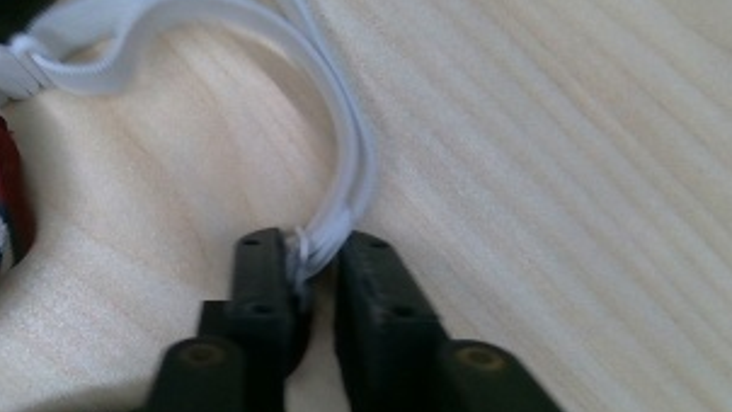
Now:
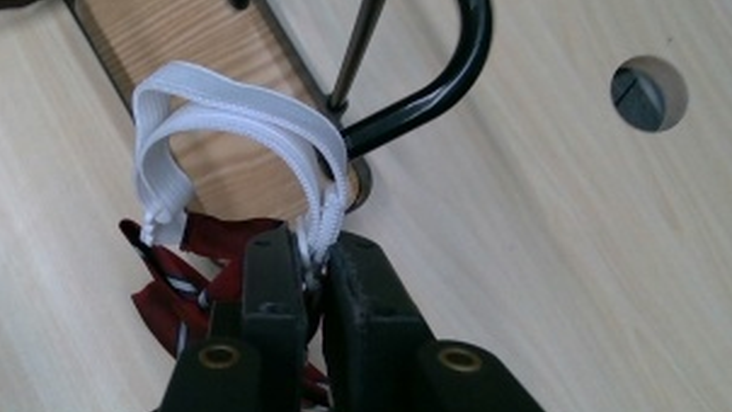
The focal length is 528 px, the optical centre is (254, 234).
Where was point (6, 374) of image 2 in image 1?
out of view
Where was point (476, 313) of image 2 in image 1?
[671, 7]
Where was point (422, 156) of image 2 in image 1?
out of view
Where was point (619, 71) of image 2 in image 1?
out of view
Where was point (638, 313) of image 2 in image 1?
out of view
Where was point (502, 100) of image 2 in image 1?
out of view
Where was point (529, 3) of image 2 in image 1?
out of view
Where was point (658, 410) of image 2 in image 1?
out of view
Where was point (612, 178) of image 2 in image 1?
out of view
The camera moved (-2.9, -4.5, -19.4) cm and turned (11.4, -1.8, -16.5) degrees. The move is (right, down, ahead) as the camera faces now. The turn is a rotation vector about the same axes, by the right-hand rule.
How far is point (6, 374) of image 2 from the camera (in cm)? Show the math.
Match in image 1: out of view, so can't triangulate
Depth ≈ 29.5 cm
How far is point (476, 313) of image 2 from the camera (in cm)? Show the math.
Match in image 1: (671, 7)
Lens distortion: small
Without the rotation = (671, 7) rotated by (-11.4, 1.8, 16.5) degrees = (713, 242)
Disparity in x = 713 − 476 = 237 px
Pixels from centre = 713 − 254 = 459 px
Depth = (focal length × move right − pixels from centre × move ahead) ÷ disparity = (528 × (-2.9) − 459 × (-19.4)) ÷ 237 = (-1531.2 − (-8904.6)) ÷ 237 = 7373.4 ÷ 237 = 31.1 cm
